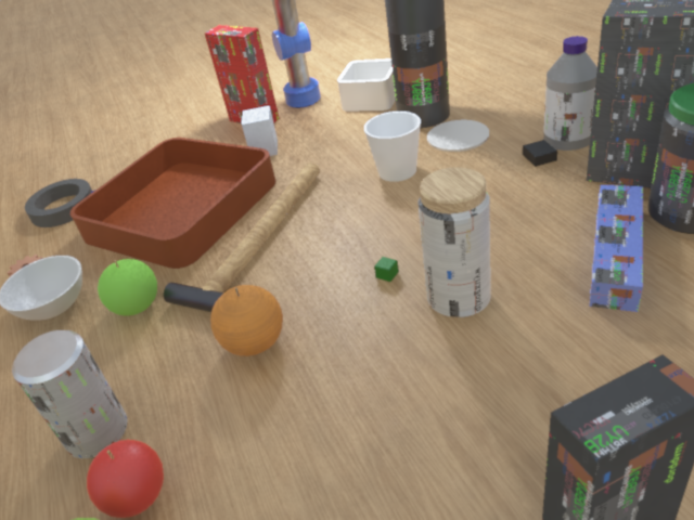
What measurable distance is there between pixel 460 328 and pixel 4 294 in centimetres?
57.6

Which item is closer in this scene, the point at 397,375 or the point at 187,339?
the point at 397,375

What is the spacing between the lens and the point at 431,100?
1004mm

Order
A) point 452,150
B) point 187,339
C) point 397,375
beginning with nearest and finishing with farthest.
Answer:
point 397,375 → point 187,339 → point 452,150

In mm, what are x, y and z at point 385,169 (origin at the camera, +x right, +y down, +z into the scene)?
(55, -131, 908)

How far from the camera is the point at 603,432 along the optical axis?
346 millimetres

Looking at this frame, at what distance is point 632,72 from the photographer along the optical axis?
0.736 meters

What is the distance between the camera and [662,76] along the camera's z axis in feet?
2.377

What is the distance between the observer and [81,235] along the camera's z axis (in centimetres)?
90.8

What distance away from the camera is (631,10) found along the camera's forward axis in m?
0.714

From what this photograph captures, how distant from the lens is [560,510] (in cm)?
40.2

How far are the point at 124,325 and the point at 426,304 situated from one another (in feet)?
1.213

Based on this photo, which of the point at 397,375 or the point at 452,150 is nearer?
the point at 397,375

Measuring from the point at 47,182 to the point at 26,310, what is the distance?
0.436 m

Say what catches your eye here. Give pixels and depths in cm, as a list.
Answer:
- bottle [570, 96]: 86.2 cm
- hammer [244, 249]: 80.3 cm
- box [241, 70]: 107.1 cm
- block [539, 153]: 88.6 cm

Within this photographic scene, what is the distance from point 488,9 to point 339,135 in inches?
23.60

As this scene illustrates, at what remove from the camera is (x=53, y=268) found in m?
0.830

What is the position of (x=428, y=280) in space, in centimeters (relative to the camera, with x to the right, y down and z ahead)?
(8.7, 2.1, 67.1)
